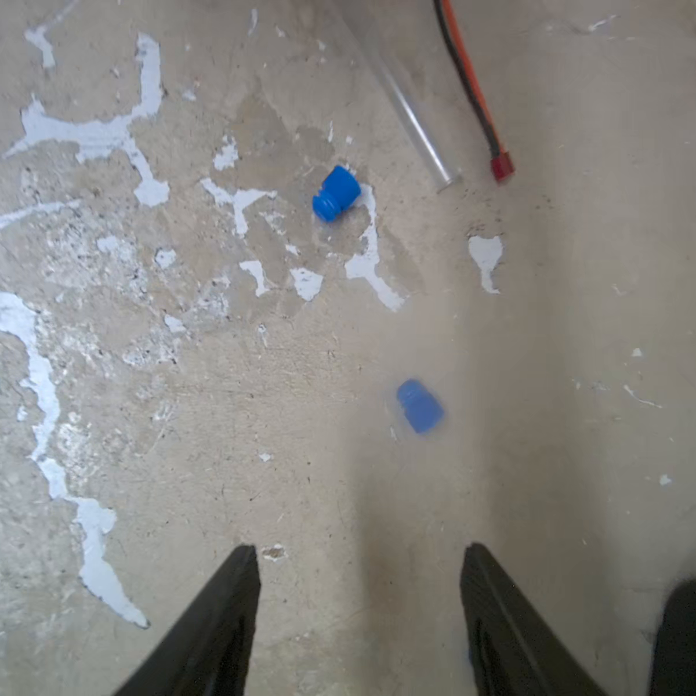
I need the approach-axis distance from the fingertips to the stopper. The stopper is 88 mm ahead.
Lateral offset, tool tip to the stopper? Probably 27 mm right.
